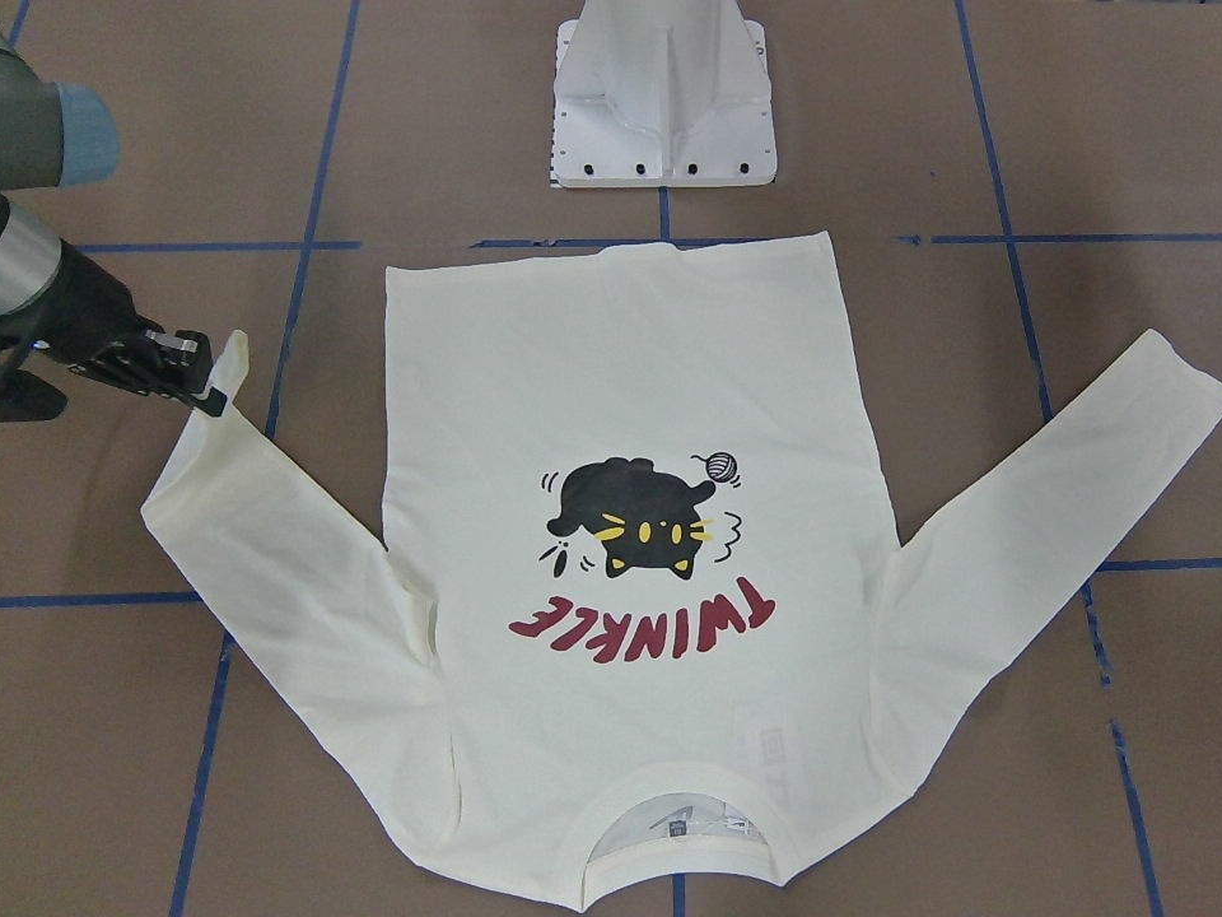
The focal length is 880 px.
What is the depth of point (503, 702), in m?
0.778
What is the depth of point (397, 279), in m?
0.948
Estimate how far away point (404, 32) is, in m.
1.119
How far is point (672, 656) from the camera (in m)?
0.803
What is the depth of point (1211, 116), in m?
1.124
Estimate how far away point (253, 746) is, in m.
0.755
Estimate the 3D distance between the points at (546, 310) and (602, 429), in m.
0.158
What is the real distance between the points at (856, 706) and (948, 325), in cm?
43.3
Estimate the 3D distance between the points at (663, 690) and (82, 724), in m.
0.500
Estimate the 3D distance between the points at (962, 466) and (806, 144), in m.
0.452
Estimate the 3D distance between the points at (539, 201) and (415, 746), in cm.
60.6
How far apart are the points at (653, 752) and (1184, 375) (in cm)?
68.6
